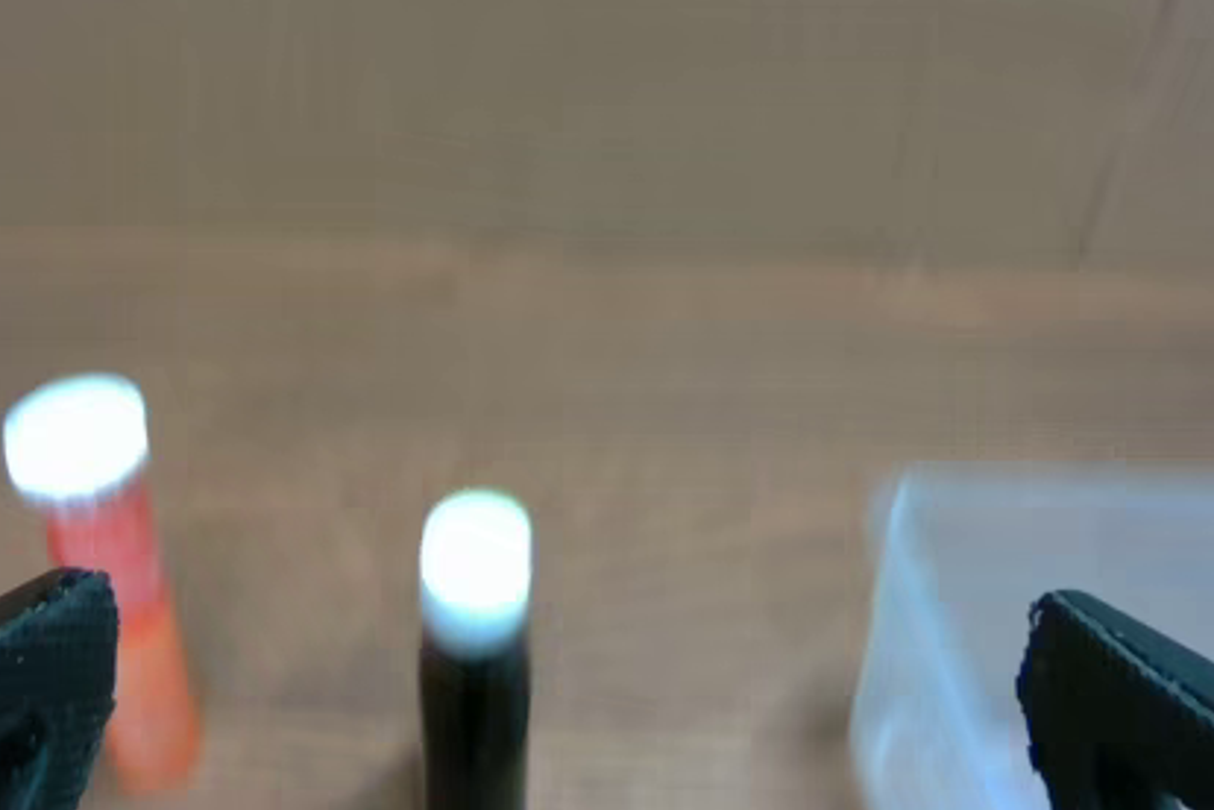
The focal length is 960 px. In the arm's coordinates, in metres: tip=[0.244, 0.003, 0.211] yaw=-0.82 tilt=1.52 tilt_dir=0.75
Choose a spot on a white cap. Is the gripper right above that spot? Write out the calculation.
White cap: pixel (476, 544)
Spot straight below the gripper: below the image
Gap right in the image ≈ -0.017 m
Gap up in the image ≈ 0.123 m
Image right, in the arm's axes = (cos(yaw), sin(yaw)) = (cos(-0.82), sin(-0.82)) = (0.682, -0.731)
Image up, in the arm's axes = (-sin(yaw), cos(yaw)) = (0.731, 0.682)
Move = gap right * image right + gap up * image up = -0.017 * (0.682, -0.731) + 0.123 * (0.731, 0.682) = (0.078, 0.096) m
Goal = tip + move = (0.244, 0.003) + (0.078, 0.096) = (0.322, 0.099) m
Distance to move = sqrt(0.078^2 + 0.096^2) = 0.124 m
Lined up (within 0.02 m)? 0.124 >= 0.02, so no
